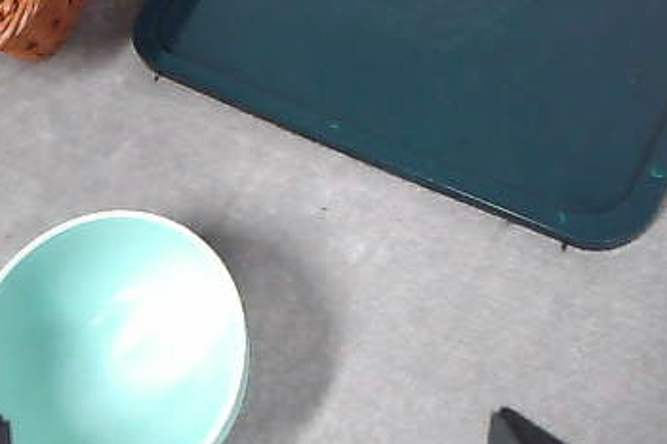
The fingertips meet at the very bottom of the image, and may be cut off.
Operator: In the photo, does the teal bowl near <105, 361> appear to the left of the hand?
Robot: Yes.
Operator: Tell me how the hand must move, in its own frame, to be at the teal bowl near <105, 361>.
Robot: Left 6.6 cm, down 12.4 cm, forward 24.0 cm.
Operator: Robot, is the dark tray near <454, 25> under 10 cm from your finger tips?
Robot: No.
